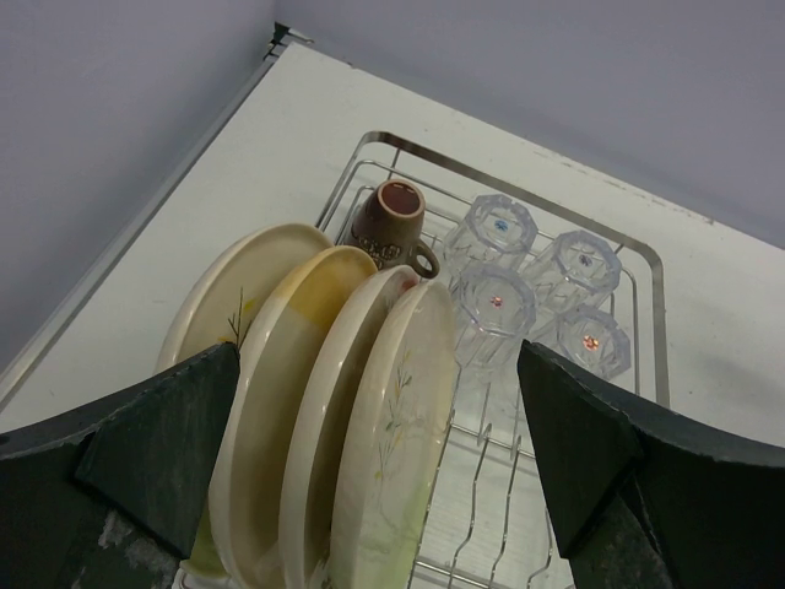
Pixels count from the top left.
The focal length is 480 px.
- With respect to the gripper's fingertips, which is closer: the dish rack at [486, 536] or the brown mug?
- The brown mug.
- Moving the gripper 77mm ahead, are its fingertips left short of the round cream plate at [396, 430]? True or false?
- False.
- To get to the dish rack at [486, 536], what vertical direction in the photo does the round cream plate at [396, 430] need to move in?
- Down.
